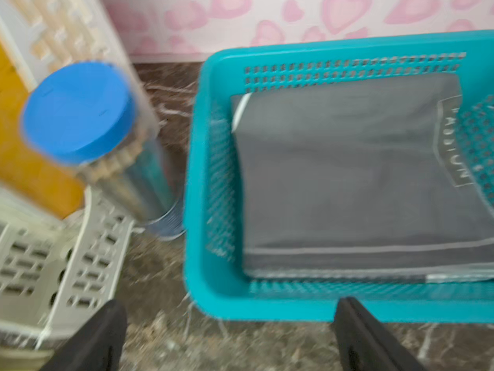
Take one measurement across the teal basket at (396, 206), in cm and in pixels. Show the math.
Physical size ~ 26.9 cm
Endpoints: (395, 321), (398, 36)
Size in the image = sqrt((398 - 395)**2 + (321 - 36)**2) = 285 px
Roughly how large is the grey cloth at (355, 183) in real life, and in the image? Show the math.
Physical size ~ 24.3 cm
Endpoints: (243, 192), (470, 175)
Size in the image = sqrt((470 - 243)**2 + (192 - 175)**2) = 228 px
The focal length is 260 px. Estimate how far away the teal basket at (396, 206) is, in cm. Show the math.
Distance from the camera = focal length * physical size / size in the image = 260 * 26.9 / 285 = 24.5 cm
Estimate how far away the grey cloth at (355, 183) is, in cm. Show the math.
Distance from the camera = focal length * physical size / size in the image = 260 * 24.3 / 228 = 27.7 cm
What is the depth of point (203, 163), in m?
0.25
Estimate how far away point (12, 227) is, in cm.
26.4
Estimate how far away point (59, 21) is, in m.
0.20
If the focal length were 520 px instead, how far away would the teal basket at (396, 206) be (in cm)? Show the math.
Distance from the camera = focal length * physical size / size in the image = 520 * 26.9 / 285 = 49.1 cm
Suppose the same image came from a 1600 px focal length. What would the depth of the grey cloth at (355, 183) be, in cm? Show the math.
Distance from the camera = focal length * physical size / size in the image = 1600 * 24.3 / 228 = 170.5 cm
